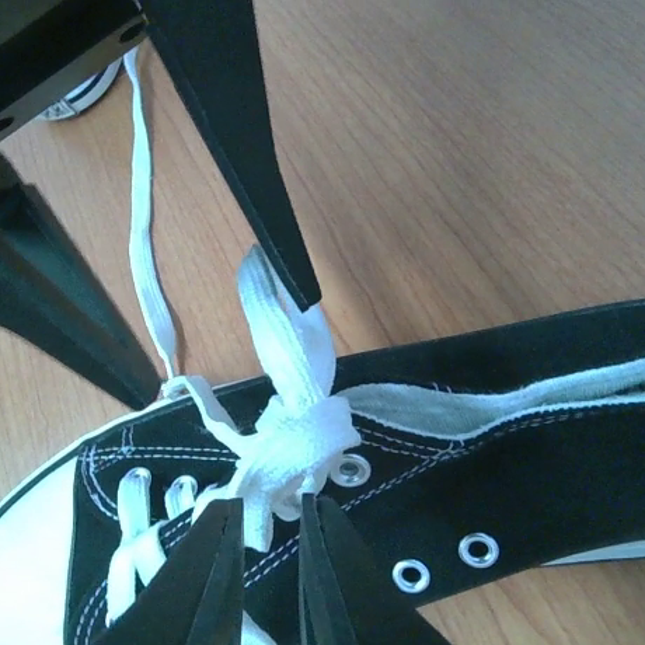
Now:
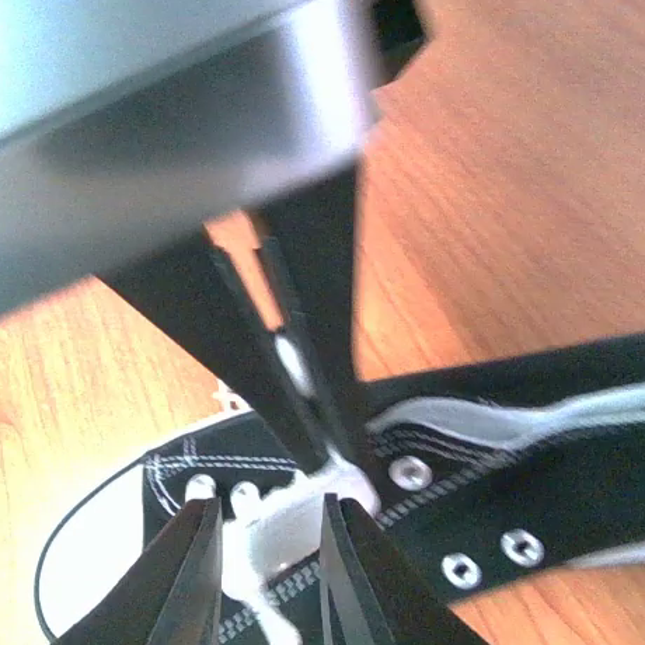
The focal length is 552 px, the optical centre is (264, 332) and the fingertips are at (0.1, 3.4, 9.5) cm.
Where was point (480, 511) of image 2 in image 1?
[430, 510]
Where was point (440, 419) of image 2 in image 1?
[384, 408]
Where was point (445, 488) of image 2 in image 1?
[390, 486]
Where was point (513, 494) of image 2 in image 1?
[469, 490]
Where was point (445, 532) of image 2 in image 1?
[392, 534]
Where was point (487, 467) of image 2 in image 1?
[437, 462]
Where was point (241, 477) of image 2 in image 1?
[181, 470]
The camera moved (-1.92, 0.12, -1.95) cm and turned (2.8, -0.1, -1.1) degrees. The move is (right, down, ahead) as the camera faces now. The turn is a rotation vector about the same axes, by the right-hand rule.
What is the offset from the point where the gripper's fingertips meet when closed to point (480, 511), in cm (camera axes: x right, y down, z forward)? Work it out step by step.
In image 1: (430, 510)
Lens distortion: small
Without the rotation = (430, 510) rotated by (-2.8, 0.1, 1.1) degrees = (430, 544)
Shift in x = 430 − 480 = -50 px
Pixels from centre = 430 − 264 = 166 px
Depth = (focal length × move right − pixels from centre × move ahead) ÷ shift = (552 × (-1.92) − 166 × (-1.95)) ÷ (-50) = (-1059.84 − (-323.7)) ÷ (-50) = -736.14 ÷ (-50) = 14.7 cm
Right of the camera = (x − centre x) × depth ÷ focal length = (480 − 264) × 14.7 ÷ 552 = 5.8 cm
Down from the camera = (y − centre y) × depth ÷ focal length = (511 − 332) × 14.7 ÷ 552 = 4.8 cm
From the fingertips = (right, down, depth) − fingertips = (5.8, 4.8, 14.7) − (0.1, 3.4, 9.5) = (5.7, 1.4, 5.2) cm
Is that point where the fingertips would close? no
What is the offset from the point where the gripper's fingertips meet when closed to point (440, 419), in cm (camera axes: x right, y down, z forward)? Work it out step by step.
In image 1: (384, 408)
Lens distortion: small
Without the rotation = (384, 408) rotated by (-2.8, 0.1, 1.1) degrees = (384, 438)
Shift in x = 384 − 440 = -56 px
Pixels from centre = 384 − 264 = 120 px
Depth = (focal length × move right − pixels from centre × move ahead) ÷ shift = (552 × (-1.92) − 120 × (-1.95)) ÷ (-56) = (-1059.84 − (-234)) ÷ (-56) = -825.84 ÷ (-56) = 14.7 cm
Right of the camera = (x − centre x) × depth ÷ focal length = (440 − 264) × 14.7 ÷ 552 = 4.7 cm
Down from the camera = (y − centre y) × depth ÷ focal length = (419 − 332) × 14.7 ÷ 552 = 2.3 cm
From the fingertips = (right, down, depth) − fingertips = (4.7, 2.3, 14.7) − (0.1, 3.4, 9.5) = (4.6, -1.1, 5.2) cm
Is that point where the fingertips would close? no
